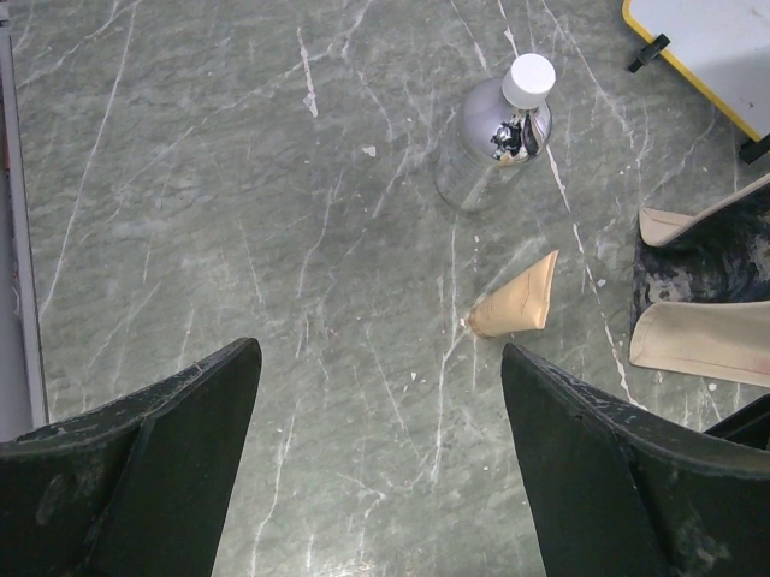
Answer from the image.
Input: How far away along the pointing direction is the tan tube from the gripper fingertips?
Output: 4.8 inches
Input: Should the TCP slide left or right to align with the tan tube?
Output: right
